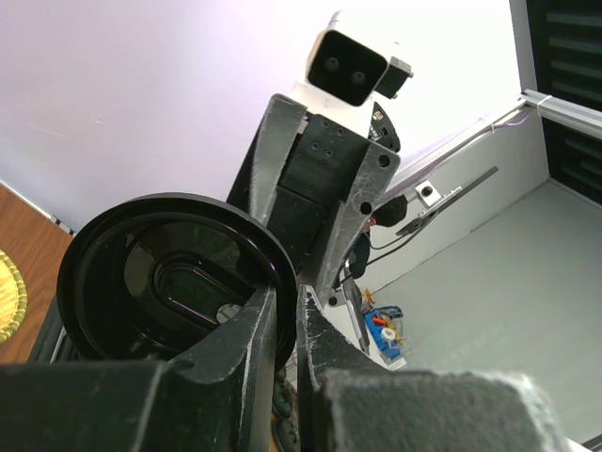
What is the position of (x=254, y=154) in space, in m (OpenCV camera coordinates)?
(-0.030, -0.042, 0.207)

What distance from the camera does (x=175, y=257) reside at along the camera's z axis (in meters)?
0.147

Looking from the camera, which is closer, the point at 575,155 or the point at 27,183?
the point at 27,183

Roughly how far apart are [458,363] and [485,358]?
150mm

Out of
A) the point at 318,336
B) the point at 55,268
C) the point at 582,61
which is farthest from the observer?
the point at 582,61

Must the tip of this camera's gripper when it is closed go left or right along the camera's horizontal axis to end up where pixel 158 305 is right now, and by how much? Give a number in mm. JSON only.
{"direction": "left", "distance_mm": 55}

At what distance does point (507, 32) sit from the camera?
2.273 feet

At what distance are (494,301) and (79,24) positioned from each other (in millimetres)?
2302

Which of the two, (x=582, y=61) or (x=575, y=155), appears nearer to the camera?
(x=582, y=61)

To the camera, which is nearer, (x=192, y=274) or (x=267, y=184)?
(x=192, y=274)

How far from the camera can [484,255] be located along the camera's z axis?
233.3 cm

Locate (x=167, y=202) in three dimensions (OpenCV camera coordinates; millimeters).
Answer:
(-49, -9, 129)

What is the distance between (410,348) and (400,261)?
55.3 cm

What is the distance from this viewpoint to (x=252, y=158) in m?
0.223

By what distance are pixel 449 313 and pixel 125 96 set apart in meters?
2.147

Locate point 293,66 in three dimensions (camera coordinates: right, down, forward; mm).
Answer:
(-26, -294, 661)

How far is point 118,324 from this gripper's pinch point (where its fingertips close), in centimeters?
7.3

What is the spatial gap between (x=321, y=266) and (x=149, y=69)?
1.876ft

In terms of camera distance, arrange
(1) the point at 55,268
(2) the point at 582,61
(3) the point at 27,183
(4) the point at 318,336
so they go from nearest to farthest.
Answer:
1. (4) the point at 318,336
2. (1) the point at 55,268
3. (3) the point at 27,183
4. (2) the point at 582,61

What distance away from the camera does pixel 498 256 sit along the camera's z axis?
2.297 m

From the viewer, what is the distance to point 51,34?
0.548 meters

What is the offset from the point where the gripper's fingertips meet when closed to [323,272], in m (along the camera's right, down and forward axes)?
(0.016, -0.002, 0.040)

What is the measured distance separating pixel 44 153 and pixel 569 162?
261.6cm

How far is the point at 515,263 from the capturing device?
2.228 metres

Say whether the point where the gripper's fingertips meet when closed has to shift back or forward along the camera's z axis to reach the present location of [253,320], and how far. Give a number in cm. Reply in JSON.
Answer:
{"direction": "back", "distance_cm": 4.2}

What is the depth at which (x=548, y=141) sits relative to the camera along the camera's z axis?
7.214 ft

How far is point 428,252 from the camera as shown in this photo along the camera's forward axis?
96.63 inches
